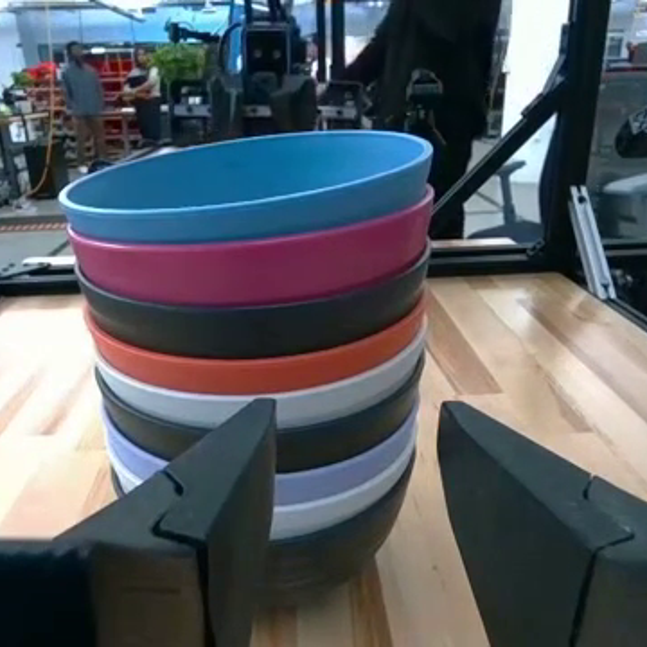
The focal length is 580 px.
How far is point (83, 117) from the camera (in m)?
5.15
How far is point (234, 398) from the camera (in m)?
0.20
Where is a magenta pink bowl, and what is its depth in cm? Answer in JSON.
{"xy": [308, 266], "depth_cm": 18.4}
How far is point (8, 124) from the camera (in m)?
5.15
